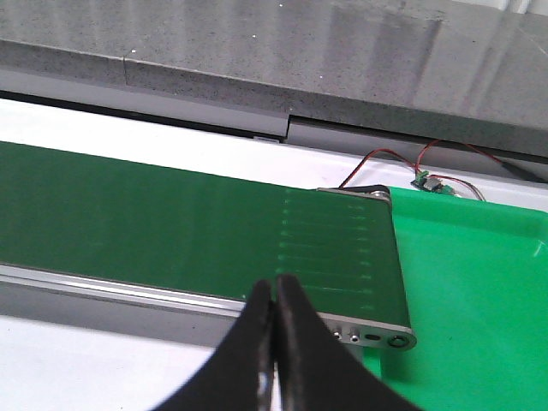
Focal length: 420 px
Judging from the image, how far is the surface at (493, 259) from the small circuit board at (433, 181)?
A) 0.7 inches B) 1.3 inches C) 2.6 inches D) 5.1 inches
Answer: D
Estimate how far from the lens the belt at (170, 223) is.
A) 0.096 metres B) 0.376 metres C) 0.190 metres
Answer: B
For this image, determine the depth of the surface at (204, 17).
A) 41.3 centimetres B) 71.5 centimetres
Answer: B
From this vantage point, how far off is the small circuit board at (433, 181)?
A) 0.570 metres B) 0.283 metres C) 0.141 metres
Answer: A
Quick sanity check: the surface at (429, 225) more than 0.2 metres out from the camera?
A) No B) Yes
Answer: B
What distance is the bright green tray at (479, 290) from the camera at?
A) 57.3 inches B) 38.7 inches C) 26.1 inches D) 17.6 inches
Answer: D
